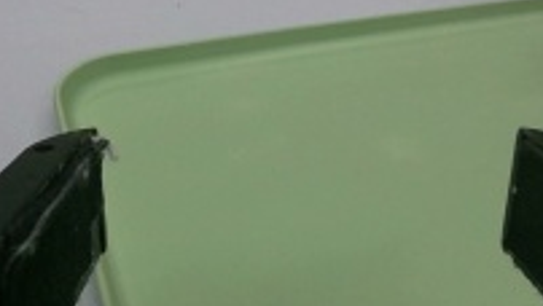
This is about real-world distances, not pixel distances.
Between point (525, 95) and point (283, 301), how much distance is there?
7.95 inches

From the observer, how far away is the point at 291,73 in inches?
12.63

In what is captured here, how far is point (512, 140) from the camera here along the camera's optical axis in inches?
11.67

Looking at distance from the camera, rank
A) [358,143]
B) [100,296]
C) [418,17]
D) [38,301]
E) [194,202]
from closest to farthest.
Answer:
[38,301], [100,296], [194,202], [358,143], [418,17]

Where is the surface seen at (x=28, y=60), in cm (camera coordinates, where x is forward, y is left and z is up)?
(31.1, 13.2, 5.0)

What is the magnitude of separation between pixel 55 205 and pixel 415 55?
301 millimetres

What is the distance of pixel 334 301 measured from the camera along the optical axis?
0.703ft

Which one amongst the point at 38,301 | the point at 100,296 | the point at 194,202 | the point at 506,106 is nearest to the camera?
the point at 38,301

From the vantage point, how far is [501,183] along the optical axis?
272 mm

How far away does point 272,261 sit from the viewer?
225 millimetres

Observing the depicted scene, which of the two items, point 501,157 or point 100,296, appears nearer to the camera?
point 100,296

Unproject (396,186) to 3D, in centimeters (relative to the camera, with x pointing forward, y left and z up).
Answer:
(26.3, -5.6, -1.5)

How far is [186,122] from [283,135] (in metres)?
0.047

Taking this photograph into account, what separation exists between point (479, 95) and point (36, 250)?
0.295 metres

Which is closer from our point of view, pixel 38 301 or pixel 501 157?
pixel 38 301

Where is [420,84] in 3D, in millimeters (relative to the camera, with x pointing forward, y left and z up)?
(326, -83, 39)

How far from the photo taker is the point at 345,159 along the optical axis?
27.3 cm

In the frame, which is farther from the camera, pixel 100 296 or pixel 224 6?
pixel 224 6

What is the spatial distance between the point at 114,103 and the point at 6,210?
0.731 feet

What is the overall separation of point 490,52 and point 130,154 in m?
0.232

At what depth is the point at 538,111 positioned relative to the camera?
12.57 inches

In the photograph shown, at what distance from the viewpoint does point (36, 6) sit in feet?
1.165

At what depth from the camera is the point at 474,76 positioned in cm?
33.9
